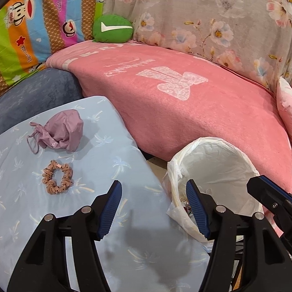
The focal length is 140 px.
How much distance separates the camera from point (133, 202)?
23.0 cm

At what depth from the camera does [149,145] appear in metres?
0.491

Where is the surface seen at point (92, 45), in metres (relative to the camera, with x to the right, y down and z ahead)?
(-0.414, -0.739, 0.767)

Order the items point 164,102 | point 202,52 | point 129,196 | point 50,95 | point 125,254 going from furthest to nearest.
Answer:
point 202,52 > point 50,95 > point 164,102 > point 129,196 > point 125,254

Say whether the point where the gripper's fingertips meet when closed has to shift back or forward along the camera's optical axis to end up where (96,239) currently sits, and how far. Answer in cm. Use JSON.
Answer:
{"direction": "back", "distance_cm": 6.8}

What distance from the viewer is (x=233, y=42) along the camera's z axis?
52.8 centimetres

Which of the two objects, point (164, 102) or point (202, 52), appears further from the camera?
point (202, 52)

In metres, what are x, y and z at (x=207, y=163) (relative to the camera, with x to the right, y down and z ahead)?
(0.182, 0.053, 0.378)

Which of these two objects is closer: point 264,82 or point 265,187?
point 265,187

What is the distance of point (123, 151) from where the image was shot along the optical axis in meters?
0.298

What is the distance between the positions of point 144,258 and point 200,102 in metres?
0.418

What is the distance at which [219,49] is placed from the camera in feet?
2.059

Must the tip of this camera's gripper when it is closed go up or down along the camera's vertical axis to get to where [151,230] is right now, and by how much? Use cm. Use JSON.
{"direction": "down", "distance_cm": 10.5}

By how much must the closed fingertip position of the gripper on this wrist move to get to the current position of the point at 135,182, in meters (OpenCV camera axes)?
(-0.028, 0.033, 0.125)

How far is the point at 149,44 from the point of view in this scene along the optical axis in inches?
35.95

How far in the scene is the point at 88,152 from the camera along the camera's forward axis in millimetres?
288

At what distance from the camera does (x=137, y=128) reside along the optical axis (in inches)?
19.30

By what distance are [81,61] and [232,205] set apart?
869 millimetres

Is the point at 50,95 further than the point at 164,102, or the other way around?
the point at 50,95

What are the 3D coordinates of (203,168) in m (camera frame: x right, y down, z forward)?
(0.177, 0.071, 0.396)

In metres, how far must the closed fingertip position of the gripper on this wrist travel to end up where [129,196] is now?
0.126

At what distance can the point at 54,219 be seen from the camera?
63mm

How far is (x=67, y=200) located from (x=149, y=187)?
0.161m

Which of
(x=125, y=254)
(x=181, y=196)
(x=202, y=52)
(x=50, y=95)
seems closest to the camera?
(x=125, y=254)

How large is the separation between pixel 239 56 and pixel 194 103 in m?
0.636

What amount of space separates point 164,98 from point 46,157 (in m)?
0.348

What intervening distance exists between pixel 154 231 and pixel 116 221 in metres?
0.065
